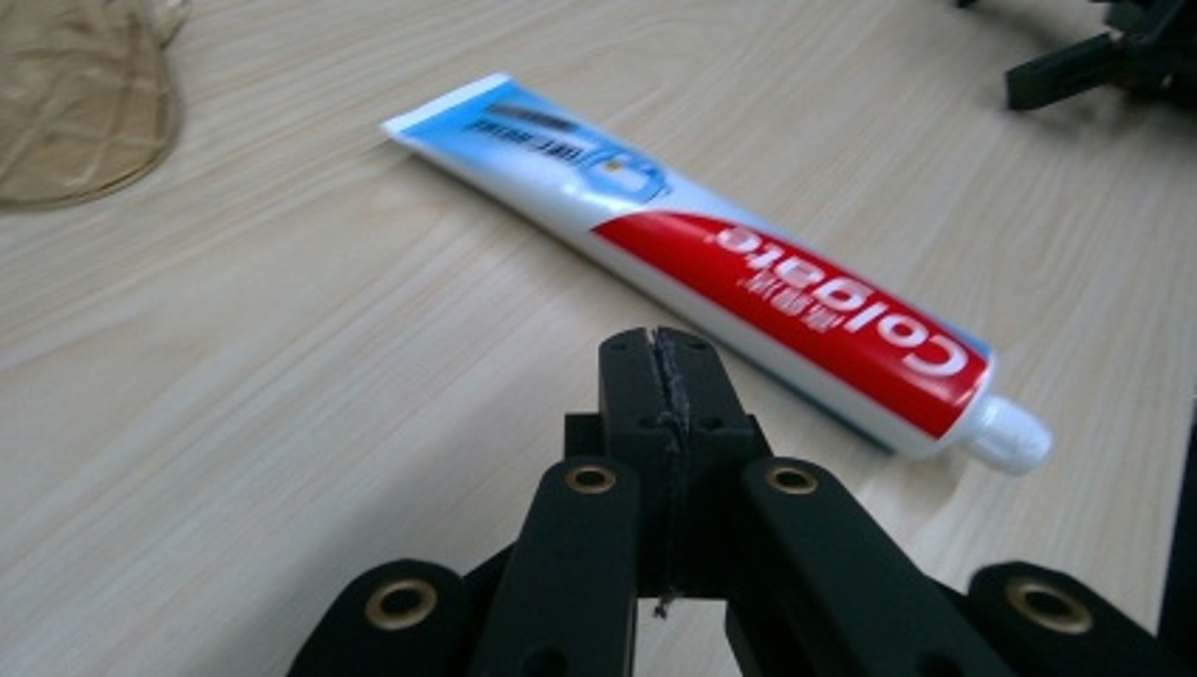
Prompt: Range to the toothpaste tube?
Response: about 157 mm

Prompt: Whats the length of the toothpaste tube
Response: about 208 mm

Prompt: Jaw opening for the toothpaste tube?
Response: about 34 mm

